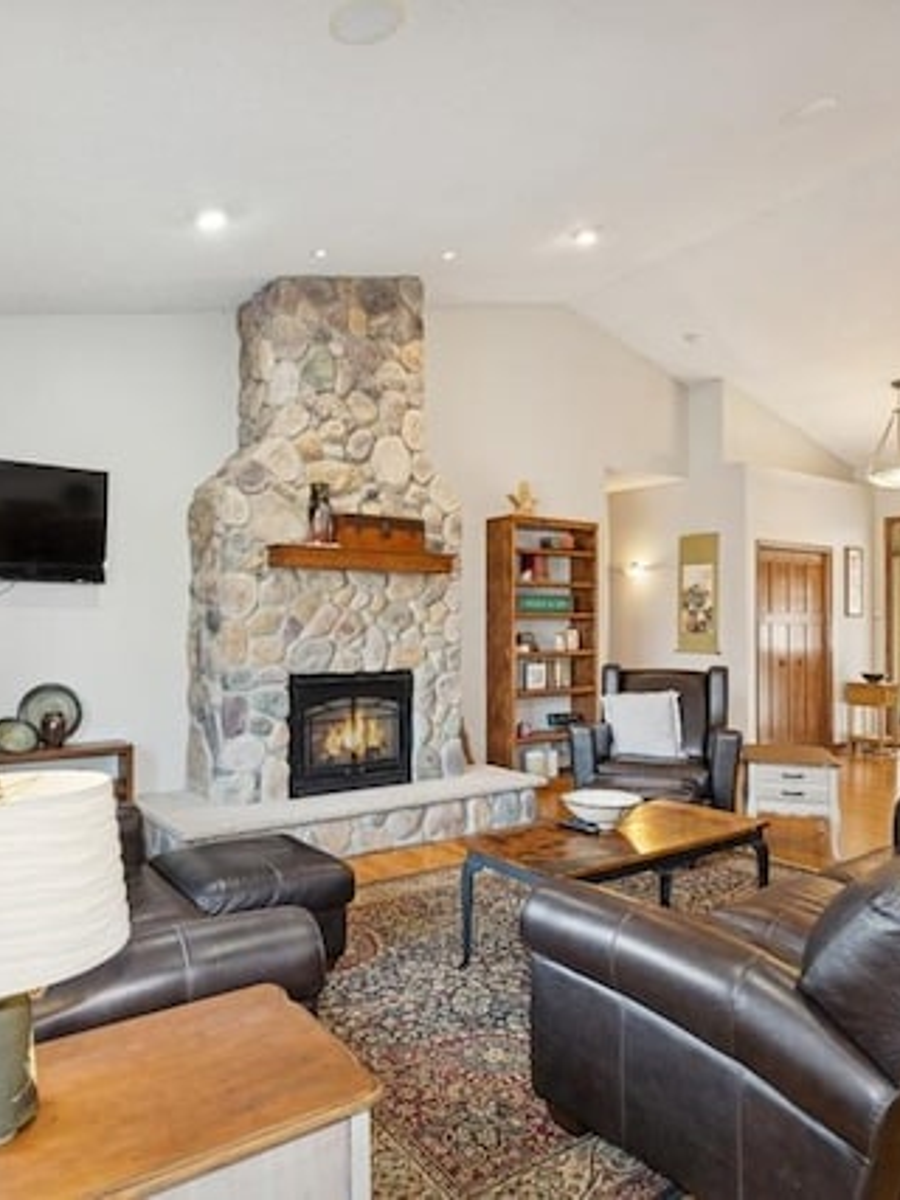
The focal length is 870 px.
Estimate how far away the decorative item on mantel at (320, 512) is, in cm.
500.8
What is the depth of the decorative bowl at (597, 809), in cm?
347.1
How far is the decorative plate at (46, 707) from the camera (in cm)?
463.3
